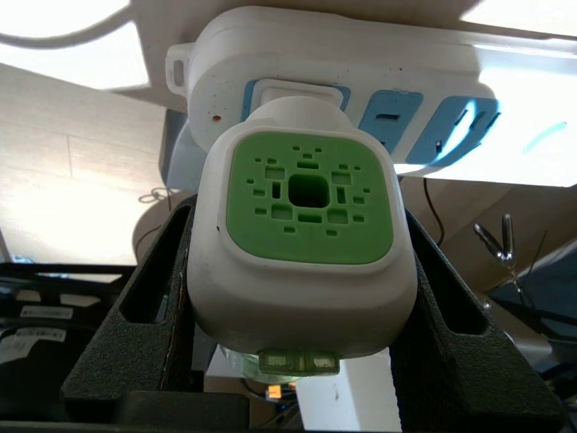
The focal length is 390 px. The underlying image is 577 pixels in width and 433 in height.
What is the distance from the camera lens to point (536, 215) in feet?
3.91

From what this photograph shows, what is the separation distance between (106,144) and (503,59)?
1.09 metres

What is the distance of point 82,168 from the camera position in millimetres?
1131

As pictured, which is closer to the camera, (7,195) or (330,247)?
(330,247)

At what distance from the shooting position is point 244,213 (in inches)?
3.30

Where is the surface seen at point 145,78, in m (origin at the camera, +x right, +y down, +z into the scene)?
(-0.063, -0.061, 0.169)

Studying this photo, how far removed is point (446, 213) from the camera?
1.36m

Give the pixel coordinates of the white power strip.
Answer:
[339,65]

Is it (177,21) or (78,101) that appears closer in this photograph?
(177,21)

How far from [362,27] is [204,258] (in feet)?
0.38

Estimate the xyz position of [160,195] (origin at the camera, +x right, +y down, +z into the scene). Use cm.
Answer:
(-41.8, -7.0, 125.9)

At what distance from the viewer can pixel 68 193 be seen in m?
1.22

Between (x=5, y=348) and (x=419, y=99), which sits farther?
(x=5, y=348)

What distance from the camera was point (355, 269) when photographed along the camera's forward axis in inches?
3.22

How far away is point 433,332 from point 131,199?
1.31m

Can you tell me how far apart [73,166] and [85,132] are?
159 millimetres

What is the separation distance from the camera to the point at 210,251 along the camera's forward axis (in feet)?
0.27

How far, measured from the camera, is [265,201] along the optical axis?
8.6 centimetres
